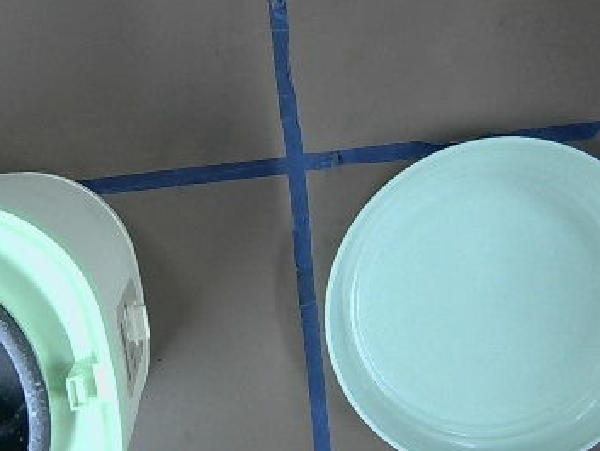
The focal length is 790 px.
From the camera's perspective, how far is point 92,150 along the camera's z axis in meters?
0.450

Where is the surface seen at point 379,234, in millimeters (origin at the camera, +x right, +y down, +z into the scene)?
(46, 5, 456)

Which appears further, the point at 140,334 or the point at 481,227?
the point at 481,227

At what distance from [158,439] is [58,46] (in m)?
0.245

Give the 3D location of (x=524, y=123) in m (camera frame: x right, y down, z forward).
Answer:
(0.129, -0.059, 0.464)

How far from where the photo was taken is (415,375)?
47.7cm

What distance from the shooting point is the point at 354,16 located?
1.463ft

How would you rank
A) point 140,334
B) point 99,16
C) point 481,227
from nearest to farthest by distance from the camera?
1. point 140,334
2. point 99,16
3. point 481,227

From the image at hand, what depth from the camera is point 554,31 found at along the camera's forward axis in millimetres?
455

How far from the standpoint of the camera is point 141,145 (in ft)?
1.480

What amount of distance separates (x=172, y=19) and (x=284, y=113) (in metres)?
0.083

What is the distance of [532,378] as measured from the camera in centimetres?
48.5

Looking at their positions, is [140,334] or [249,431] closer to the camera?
[140,334]

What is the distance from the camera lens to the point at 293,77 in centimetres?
45.0

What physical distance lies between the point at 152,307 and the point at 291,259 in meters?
0.089

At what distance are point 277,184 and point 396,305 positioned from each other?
100mm

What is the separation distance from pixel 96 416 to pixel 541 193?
0.284 metres

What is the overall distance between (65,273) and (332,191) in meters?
0.201

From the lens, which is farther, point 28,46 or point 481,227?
point 481,227

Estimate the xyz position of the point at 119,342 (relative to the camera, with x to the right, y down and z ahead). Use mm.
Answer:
(-78, 51, 337)

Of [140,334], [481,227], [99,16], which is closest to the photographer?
[140,334]

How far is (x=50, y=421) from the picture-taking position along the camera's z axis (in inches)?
11.77

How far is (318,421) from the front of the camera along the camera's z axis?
1.610 feet
